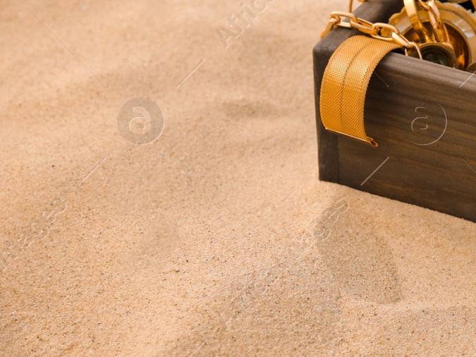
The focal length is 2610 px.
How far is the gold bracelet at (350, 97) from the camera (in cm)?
167.7
